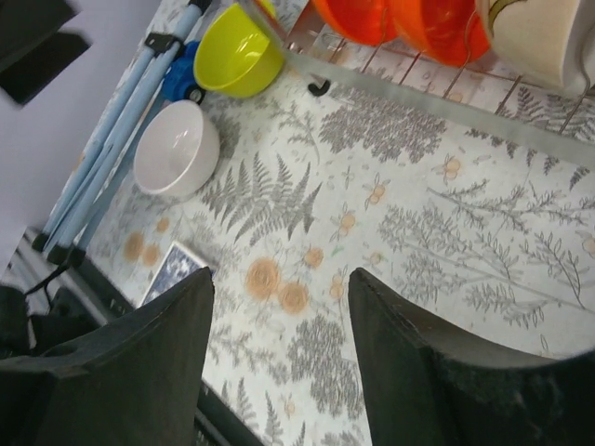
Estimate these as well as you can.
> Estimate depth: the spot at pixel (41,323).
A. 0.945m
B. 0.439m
B. 0.439m
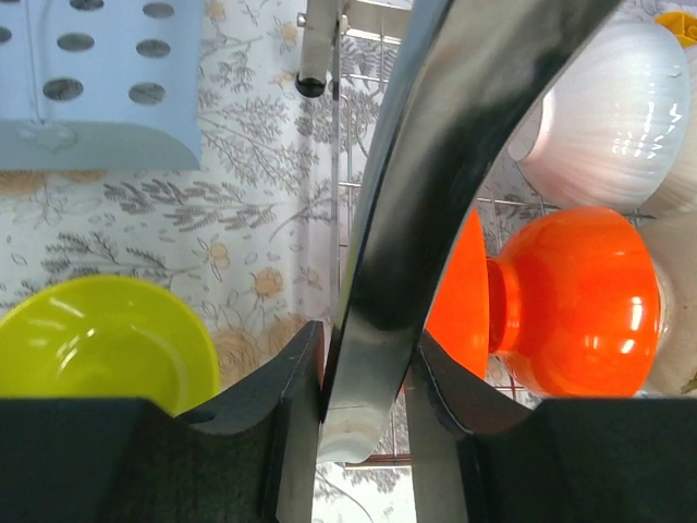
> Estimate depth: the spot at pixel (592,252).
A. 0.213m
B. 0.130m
A. 0.213m
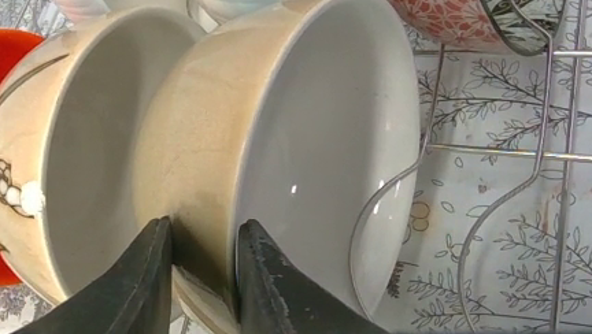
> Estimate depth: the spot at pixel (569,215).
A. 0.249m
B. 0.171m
A. 0.249m
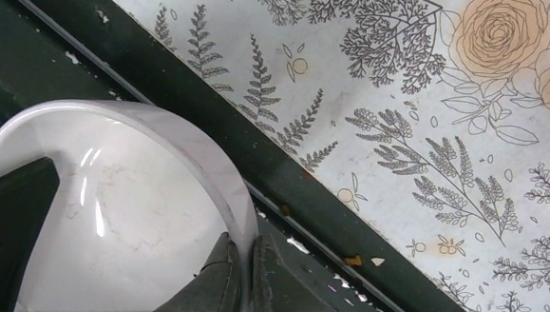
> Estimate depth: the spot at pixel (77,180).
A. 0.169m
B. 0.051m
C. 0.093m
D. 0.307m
A. 0.169m
